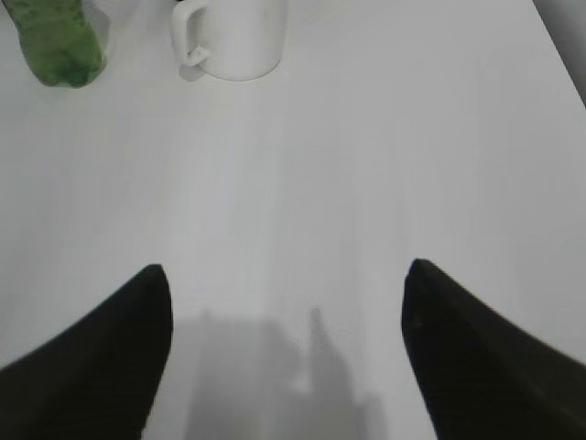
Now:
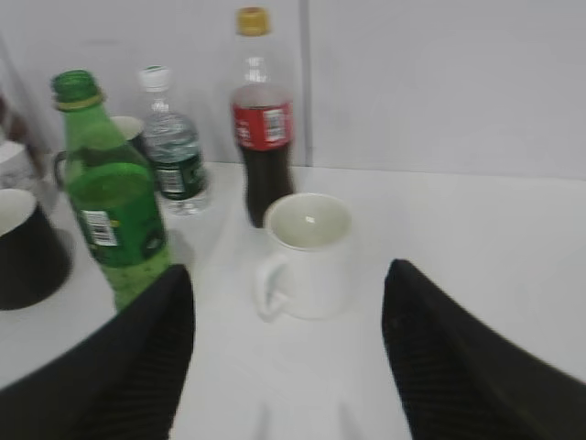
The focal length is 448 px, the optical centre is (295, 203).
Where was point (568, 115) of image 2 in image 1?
out of view
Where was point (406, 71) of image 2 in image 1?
out of view
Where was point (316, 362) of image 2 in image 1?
[239, 110]
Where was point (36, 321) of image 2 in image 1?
out of view
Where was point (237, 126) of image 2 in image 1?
out of view
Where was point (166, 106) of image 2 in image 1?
out of view
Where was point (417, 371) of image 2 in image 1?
on the gripper
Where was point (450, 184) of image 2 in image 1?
out of view
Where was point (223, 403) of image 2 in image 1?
[148, 140]
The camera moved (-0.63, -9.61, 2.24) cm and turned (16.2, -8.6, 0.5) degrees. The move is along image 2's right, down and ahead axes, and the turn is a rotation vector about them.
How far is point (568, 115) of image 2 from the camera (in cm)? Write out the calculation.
In image 1: out of view, so can't triangulate
Depth ≈ 49.5 cm
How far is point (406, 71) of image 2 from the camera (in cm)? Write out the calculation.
In image 1: out of view, so can't triangulate
Depth ≈ 49.9 cm
